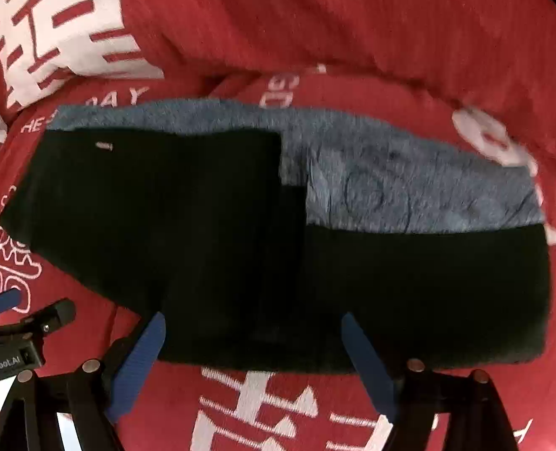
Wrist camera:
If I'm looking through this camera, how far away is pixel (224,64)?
234 millimetres
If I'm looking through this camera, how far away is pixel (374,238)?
160 millimetres
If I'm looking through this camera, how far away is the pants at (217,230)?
181 millimetres
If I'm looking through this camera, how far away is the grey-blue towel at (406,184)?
162 millimetres
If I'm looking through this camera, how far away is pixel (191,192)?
200 millimetres
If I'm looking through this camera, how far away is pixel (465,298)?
151 millimetres
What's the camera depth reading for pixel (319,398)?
153 millimetres
